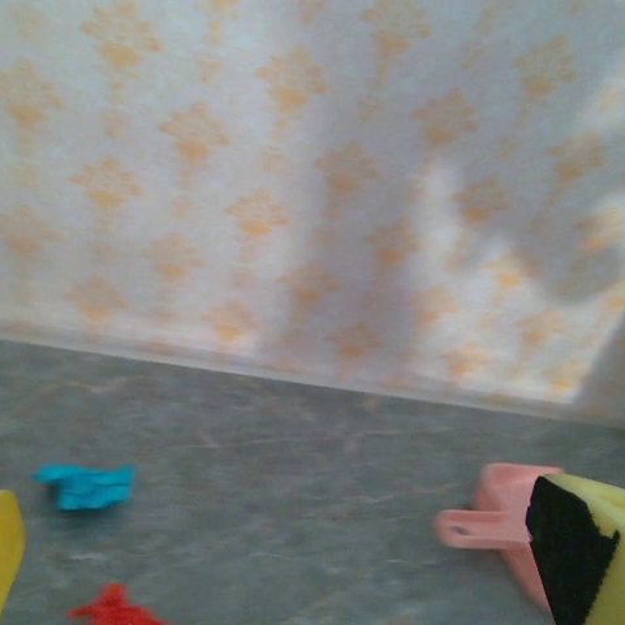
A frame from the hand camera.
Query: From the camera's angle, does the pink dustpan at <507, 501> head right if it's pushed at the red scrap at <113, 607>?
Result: no
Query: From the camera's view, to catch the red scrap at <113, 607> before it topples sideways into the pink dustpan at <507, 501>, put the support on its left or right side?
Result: right
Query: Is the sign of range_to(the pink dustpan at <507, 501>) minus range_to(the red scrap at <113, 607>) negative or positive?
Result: positive
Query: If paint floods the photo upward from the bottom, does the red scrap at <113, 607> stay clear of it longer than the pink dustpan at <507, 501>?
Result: no
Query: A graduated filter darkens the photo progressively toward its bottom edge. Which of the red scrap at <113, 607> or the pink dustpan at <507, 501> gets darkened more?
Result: the red scrap
